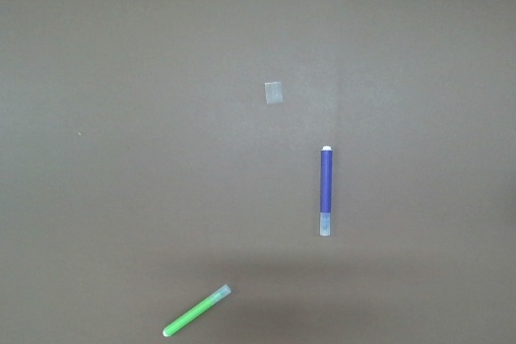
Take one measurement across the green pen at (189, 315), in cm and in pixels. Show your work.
Actual size ≈ 13.6 cm
Edges: (163, 335), (229, 287)
Size in the image = √((229 - 163)² + (335 - 287)²) = 82 px
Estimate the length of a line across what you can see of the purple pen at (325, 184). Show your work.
Actual size ≈ 13.3 cm
Edges: (324, 236), (326, 146)
Size in the image = √((326 - 324)² + (236 - 146)²) = 90 px
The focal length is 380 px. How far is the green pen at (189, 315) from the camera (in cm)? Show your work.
Depth = focal length × actual size / size in the image = 380 × 13.6 / 82 = 63.0 cm
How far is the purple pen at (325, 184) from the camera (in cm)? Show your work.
Depth = focal length × actual size / size in the image = 380 × 13.3 / 90 = 56.2 cm
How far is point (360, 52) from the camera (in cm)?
53.8
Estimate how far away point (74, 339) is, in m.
0.637
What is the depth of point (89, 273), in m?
0.616
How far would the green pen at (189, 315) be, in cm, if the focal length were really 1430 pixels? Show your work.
Depth = focal length × actual size / size in the image = 1430 × 13.6 / 82 = 237.2 cm
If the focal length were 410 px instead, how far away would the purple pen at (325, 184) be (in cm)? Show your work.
Depth = focal length × actual size / size in the image = 410 × 13.3 / 90 = 60.6 cm
